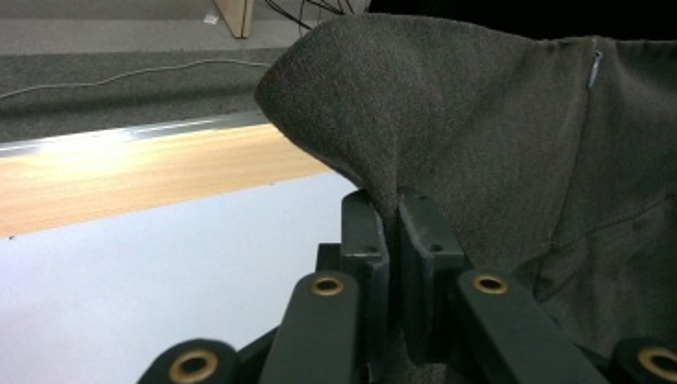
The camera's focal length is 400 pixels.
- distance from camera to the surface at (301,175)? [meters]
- 0.433 m
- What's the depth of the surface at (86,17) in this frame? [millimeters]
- 1540 mm
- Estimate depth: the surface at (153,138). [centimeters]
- 41.5 cm
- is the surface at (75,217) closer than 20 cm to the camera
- Nope
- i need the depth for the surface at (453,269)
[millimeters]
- 77 mm
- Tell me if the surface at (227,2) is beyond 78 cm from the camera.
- Yep
